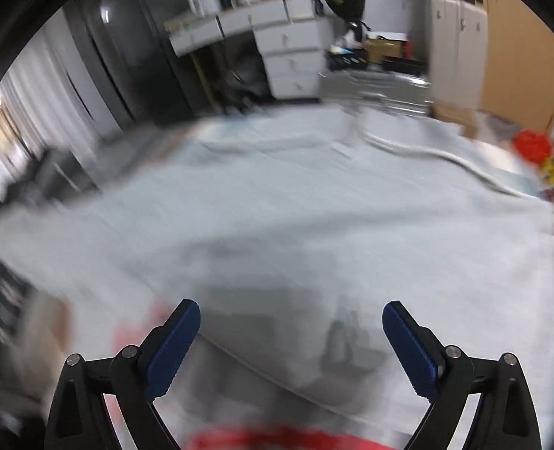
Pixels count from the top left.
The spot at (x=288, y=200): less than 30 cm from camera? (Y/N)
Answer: Y
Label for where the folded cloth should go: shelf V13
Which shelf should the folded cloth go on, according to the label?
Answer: The folded cloth should go on shelf V13.
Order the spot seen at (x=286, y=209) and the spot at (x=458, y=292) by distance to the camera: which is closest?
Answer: spot at (x=458, y=292)
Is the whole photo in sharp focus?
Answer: No, the gripper fingers look fairly sharp, but the cloth and the room behind them are blurry.
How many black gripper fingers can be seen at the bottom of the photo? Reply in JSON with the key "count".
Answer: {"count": 2}
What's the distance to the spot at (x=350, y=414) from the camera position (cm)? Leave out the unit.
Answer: 10.3
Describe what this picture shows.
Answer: A gripper with two black fingers is in front of a large pale grey-blue cloth laid out in a cluttered room, with white drawers in the background.
